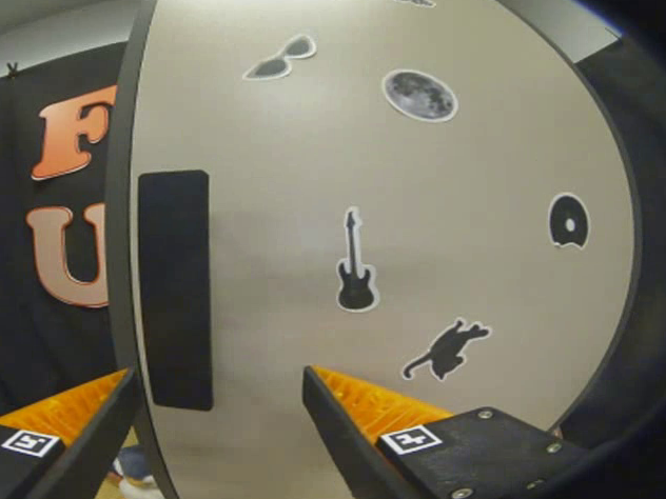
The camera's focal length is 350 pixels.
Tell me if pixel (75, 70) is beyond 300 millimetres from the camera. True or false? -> True.
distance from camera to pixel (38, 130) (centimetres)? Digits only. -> 54.2
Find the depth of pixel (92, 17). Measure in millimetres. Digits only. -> 791
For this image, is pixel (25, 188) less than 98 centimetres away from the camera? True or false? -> True.
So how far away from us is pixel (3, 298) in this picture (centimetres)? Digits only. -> 48.7
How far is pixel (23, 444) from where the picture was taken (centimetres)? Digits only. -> 4.6
